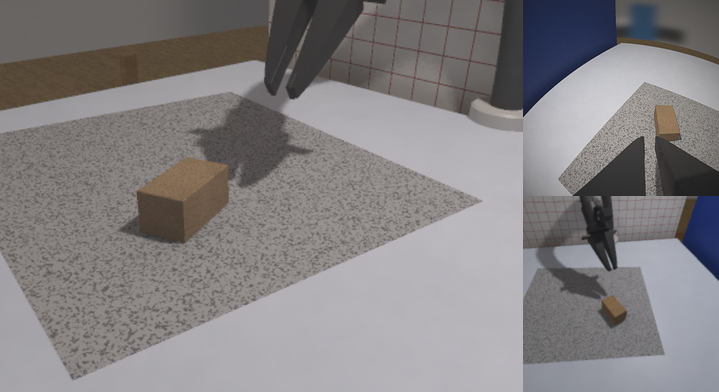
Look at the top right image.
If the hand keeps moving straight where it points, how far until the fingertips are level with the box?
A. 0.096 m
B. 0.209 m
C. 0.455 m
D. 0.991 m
A. 0.096 m
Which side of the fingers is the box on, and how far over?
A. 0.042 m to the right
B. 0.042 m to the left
A. 0.042 m to the right
